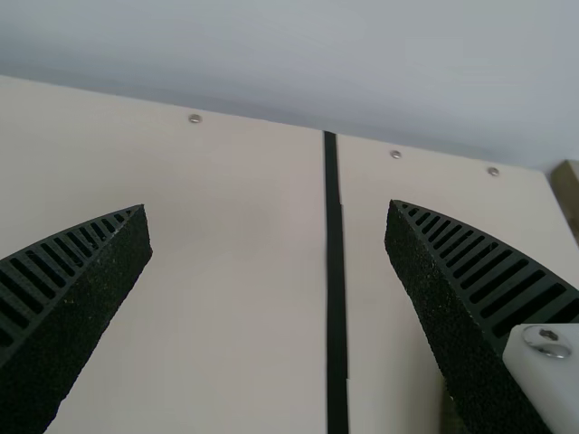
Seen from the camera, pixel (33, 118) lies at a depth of 38.3 cm.
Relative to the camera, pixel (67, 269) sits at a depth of 8.3 cm.
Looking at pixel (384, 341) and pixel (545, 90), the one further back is pixel (545, 90).
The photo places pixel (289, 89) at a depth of 48.0 cm.
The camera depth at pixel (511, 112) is 49.8 cm.
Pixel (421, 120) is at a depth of 51.3 cm.
